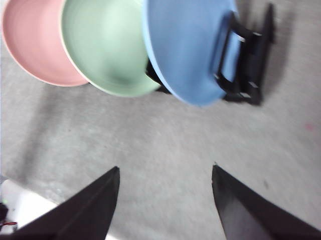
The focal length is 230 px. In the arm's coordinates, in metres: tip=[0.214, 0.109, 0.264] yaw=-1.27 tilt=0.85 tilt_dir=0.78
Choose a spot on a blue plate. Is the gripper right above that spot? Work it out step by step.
Blue plate: pixel (188, 47)
Spot straight below the gripper: (243, 193)
Gap right in the picture ≈ -0.035 m
Gap up in the picture ≈ 0.193 m
Picture right, in the arm's axes = (cos(yaw), sin(yaw)) = (cos(-1.27), sin(-1.27)) = (0.296, -0.955)
Picture up, in the arm's axes = (-sin(yaw), cos(yaw)) = (0.955, 0.296)
Move = gap right · picture right + gap up · picture up = -0.035 · (0.296, -0.955) + 0.193 · (0.955, 0.296) = (0.174, 0.091) m
Target = tip + move = (0.214, 0.109) + (0.174, 0.091) = (0.388, 0.200) m
Length of the move = √(0.174² + 0.091²) = 0.196 m
Lined up (within 0.02 m)? 0.196 ≥ 0.02, so no
